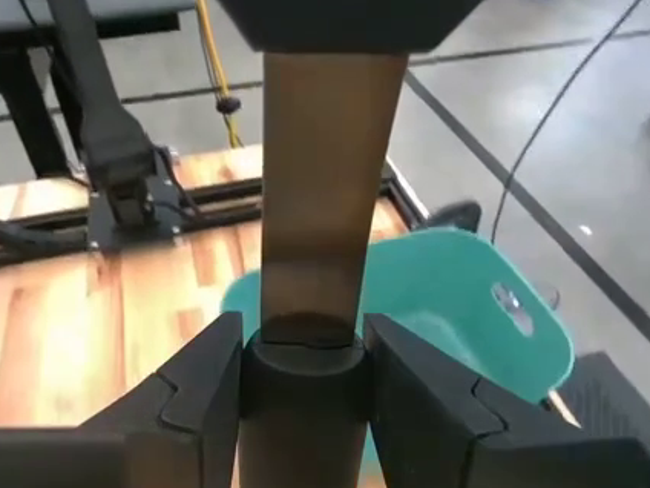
Prompt: Checking: how far is the point at (172, 186) from my camera right now?
(A) 65 centimetres (B) 34 centimetres
Response: (A)

Prompt: What's the z-distance of the point at (531, 316) from the camera?
(A) 99 centimetres (B) 47 centimetres (C) 206 centimetres
Response: (B)

Prompt: Depth comparison between the point at (166, 318) and the point at (500, 181): which is farther?
(A) the point at (166, 318) (B) the point at (500, 181)
Response: (B)

Prompt: What depth does the camera see the point at (345, 132) at?
(A) 2 centimetres (B) 4 centimetres (C) 1 centimetre (D) 8 centimetres
Response: (D)

Prompt: Depth check: which is nearer the camera, the point at (638, 355) or the point at (440, 295)?
(A) the point at (638, 355) (B) the point at (440, 295)
Response: (B)

